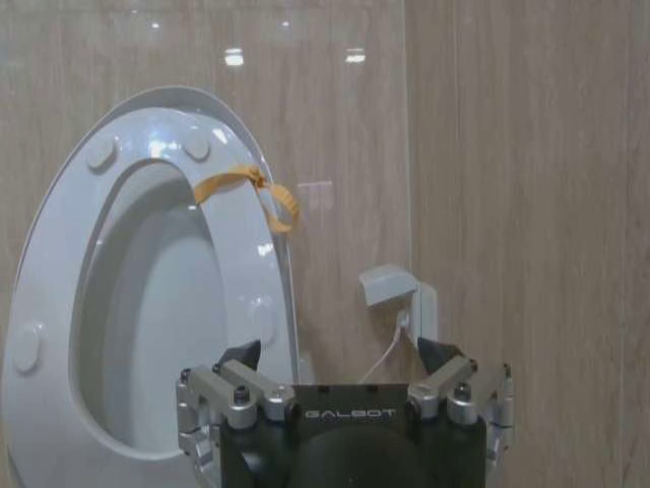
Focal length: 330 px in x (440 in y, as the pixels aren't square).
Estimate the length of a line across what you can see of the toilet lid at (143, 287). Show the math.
True size ≈ 35.8 cm
Opposite edges: (14, 288), (291, 286)
Apparent size = sqrt((291 - 14)^2 + (288 - 286)^2) = 277 px
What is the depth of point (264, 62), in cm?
78.0
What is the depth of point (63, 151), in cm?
72.6
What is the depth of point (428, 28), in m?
0.67
